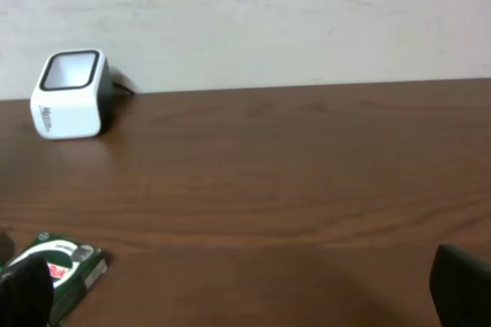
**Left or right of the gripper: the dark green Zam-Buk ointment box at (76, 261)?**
left

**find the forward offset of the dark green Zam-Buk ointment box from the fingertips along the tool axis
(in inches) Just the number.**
5.9

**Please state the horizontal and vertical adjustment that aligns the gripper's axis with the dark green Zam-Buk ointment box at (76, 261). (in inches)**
left by 4.7, down by 4.9

